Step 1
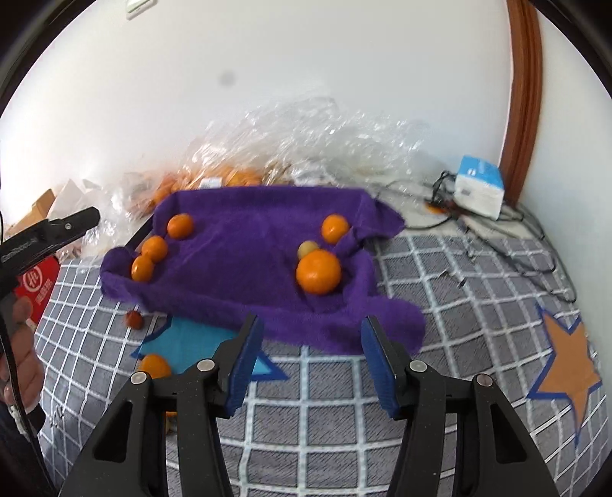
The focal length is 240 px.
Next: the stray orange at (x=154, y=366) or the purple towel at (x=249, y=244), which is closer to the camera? The stray orange
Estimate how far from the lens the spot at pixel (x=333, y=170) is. About 34.7 centimetres
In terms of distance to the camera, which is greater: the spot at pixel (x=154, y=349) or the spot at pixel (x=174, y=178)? The spot at pixel (x=174, y=178)
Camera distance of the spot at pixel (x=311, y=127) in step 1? About 36.4 centimetres
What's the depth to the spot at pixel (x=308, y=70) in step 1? About 32.6 centimetres
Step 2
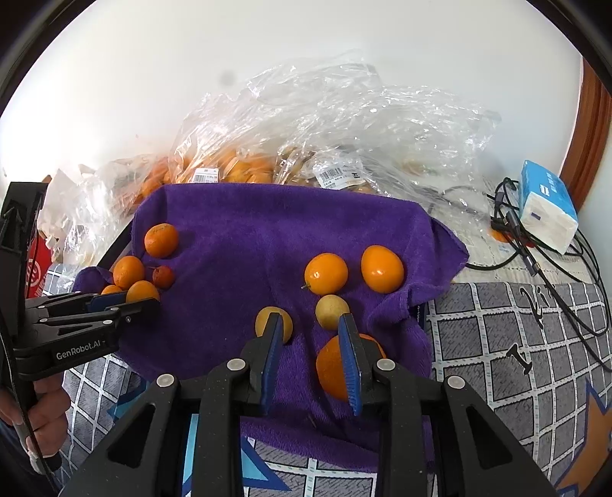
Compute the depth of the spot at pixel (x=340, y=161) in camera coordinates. About 23.6 centimetres
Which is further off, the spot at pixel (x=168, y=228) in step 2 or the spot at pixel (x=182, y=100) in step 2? The spot at pixel (x=182, y=100) in step 2
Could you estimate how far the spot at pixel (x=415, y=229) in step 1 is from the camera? About 29.5 centimetres
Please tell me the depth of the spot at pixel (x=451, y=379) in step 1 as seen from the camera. About 6.8 centimetres
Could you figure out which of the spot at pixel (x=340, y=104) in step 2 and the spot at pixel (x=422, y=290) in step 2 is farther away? The spot at pixel (x=340, y=104) in step 2
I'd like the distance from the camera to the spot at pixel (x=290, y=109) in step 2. About 26.3 centimetres
